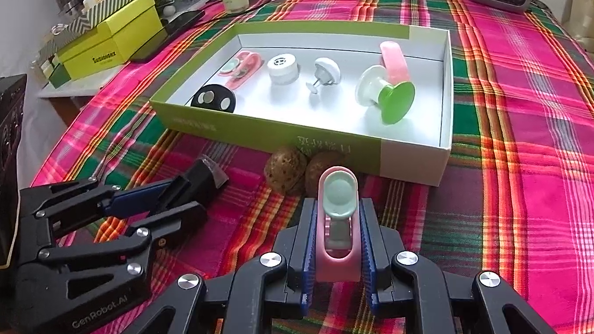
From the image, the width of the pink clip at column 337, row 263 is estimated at 1.7 cm.
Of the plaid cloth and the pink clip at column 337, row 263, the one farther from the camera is the plaid cloth.
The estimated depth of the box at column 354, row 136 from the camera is 14.5 cm.
